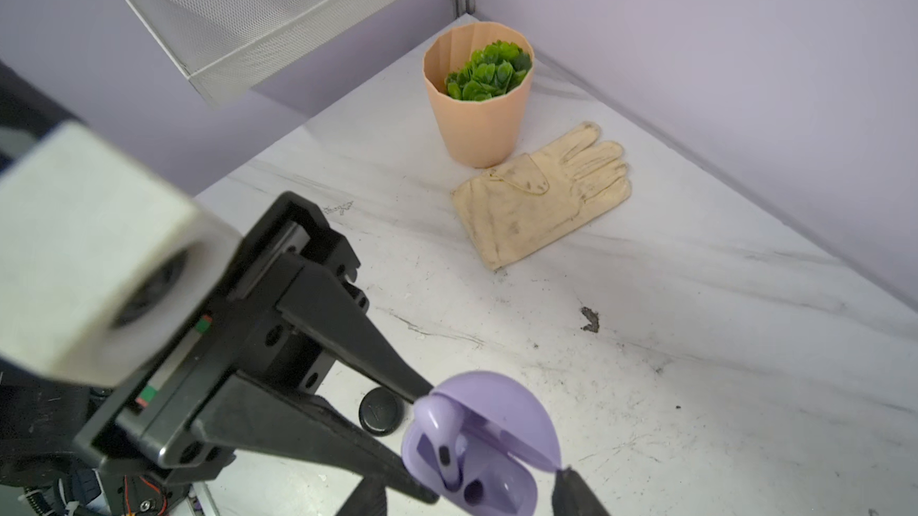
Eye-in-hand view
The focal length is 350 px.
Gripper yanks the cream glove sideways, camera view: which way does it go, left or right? left
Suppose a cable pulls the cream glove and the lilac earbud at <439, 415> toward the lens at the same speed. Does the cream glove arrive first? no
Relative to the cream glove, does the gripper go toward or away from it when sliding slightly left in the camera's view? away from
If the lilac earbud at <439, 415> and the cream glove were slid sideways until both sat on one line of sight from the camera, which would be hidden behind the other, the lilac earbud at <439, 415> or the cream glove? the cream glove
